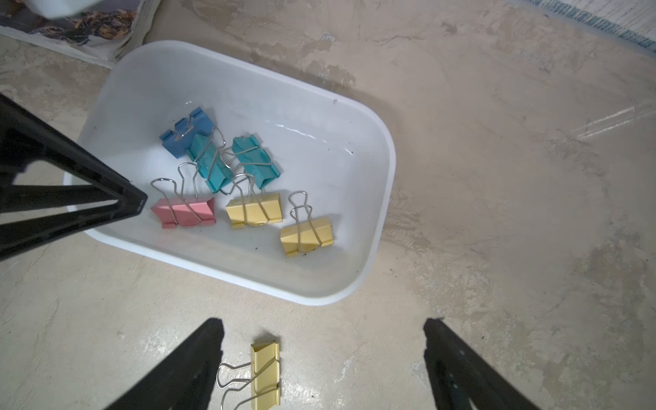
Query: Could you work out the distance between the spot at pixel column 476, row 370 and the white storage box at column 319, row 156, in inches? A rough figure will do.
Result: 9 in
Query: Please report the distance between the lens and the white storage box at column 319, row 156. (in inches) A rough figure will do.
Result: 10 in
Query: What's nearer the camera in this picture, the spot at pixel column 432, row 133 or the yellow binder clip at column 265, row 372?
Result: The yellow binder clip at column 265, row 372
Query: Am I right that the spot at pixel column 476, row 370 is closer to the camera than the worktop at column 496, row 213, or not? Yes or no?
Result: Yes
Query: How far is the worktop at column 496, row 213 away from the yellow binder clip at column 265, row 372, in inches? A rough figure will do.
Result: 12 in
